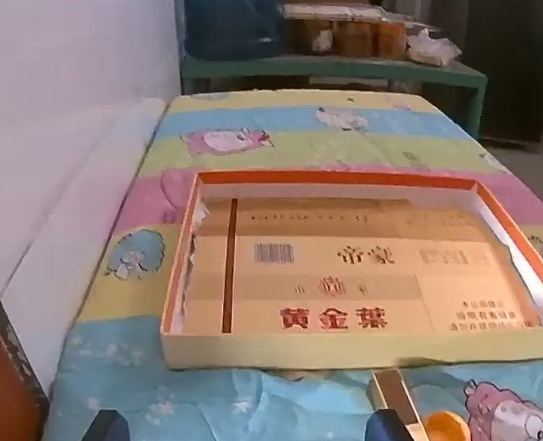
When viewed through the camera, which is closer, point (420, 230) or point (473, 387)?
point (473, 387)

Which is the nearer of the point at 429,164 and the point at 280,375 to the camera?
the point at 280,375

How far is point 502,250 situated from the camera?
1.275 ft

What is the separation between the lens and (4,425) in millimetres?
205

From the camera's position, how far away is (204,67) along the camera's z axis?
3.538ft

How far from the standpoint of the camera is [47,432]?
0.23 m

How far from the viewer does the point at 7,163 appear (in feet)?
0.78

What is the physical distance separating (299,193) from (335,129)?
0.24 meters

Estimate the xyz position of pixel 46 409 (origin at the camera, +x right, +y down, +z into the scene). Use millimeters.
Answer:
(-147, 119, 251)

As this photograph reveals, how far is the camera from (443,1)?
195.8cm

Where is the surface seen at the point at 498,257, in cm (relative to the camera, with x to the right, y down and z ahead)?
(20.7, 2.7, 38.1)

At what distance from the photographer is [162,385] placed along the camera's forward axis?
10.35 inches

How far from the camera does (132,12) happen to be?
561 millimetres

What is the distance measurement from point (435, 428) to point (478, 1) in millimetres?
2131

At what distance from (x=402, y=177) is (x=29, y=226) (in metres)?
0.35

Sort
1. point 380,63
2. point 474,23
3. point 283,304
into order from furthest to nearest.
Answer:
point 474,23 > point 380,63 > point 283,304

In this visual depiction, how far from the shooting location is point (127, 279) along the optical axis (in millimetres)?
355

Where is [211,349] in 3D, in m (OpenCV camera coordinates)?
(-0.036, 0.077, 0.264)

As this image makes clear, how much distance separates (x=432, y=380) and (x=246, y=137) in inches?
17.53

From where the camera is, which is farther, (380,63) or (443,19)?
(443,19)

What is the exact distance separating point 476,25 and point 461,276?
77.44 inches

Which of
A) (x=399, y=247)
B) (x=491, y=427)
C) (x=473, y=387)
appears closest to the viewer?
(x=491, y=427)

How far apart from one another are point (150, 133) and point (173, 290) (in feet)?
1.38
